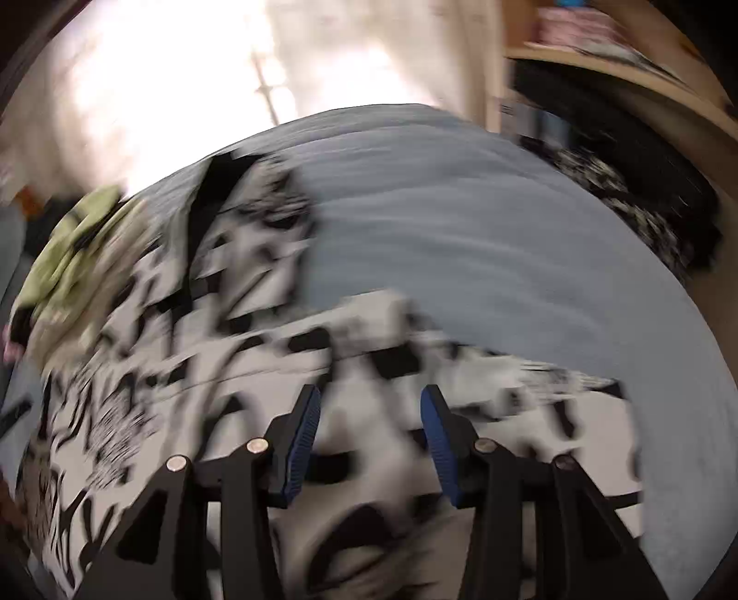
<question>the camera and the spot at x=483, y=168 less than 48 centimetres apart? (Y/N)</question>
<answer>Y</answer>
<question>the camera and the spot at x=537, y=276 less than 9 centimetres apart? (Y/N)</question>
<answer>N</answer>
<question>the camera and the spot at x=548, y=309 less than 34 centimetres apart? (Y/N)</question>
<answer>Y</answer>
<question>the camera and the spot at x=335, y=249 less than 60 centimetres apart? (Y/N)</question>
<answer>Y</answer>
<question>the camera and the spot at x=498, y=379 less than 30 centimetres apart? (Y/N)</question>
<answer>Y</answer>
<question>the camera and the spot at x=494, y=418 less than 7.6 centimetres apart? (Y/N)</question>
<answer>N</answer>
